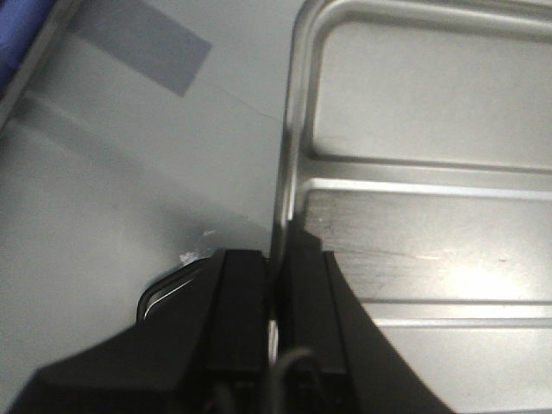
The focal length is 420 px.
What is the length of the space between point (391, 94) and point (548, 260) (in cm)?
8.0

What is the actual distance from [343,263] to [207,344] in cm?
6.4

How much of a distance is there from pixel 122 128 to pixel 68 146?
12.0 centimetres

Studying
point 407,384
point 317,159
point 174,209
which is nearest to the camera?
point 407,384

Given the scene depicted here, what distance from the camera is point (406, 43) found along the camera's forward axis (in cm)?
12.8

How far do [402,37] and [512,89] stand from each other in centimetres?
4.0

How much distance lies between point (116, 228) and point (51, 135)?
24.5 centimetres

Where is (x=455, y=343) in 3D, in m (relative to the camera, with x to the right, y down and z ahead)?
(0.064, 0.053, 0.145)

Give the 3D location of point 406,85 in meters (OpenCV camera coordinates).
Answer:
(0.042, -0.030, 0.127)

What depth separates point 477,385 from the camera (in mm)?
151

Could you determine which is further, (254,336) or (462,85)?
(462,85)

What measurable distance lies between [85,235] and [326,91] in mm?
938

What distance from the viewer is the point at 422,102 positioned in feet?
0.42

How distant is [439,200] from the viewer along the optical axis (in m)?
0.14

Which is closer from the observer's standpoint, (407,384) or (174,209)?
(407,384)

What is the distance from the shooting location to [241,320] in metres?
0.09

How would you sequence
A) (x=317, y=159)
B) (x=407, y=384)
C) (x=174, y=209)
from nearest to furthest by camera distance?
(x=407, y=384) → (x=317, y=159) → (x=174, y=209)

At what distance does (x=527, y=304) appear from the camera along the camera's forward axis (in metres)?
0.15

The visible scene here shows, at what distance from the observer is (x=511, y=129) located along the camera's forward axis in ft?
0.45

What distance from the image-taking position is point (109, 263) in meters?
0.96

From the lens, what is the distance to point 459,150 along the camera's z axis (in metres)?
0.13

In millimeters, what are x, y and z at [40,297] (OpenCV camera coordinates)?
(-492, 240, 939)

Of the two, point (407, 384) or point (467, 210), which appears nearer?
point (407, 384)
